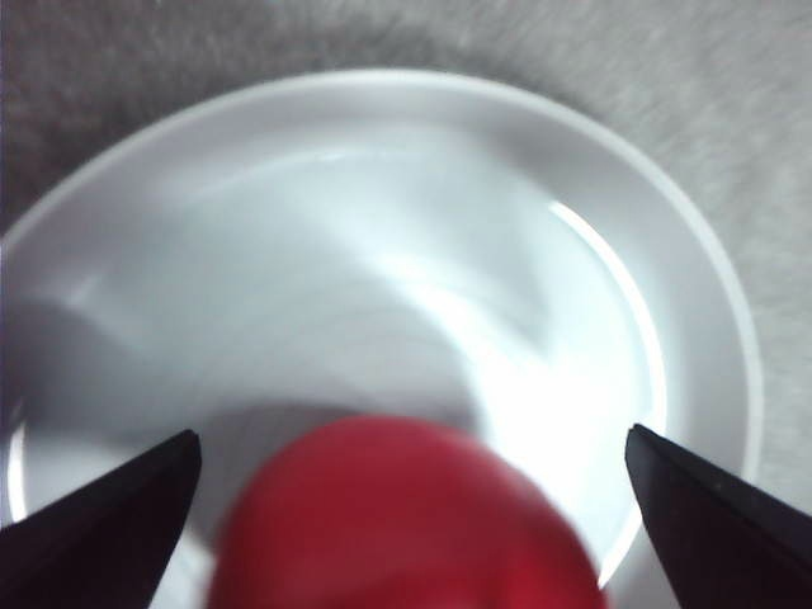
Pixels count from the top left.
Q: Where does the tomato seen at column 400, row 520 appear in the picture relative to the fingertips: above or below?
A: The tomato seen at column 400, row 520 appears below the fingertips in the picture.
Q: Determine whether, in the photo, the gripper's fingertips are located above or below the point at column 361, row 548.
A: In the photo, the gripper's fingertips are above the point at column 361, row 548.
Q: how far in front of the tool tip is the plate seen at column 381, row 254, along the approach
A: Looks like 1.9 cm.
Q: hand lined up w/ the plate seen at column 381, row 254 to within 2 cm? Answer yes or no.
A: no
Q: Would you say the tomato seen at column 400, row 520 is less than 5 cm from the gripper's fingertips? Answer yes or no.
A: yes
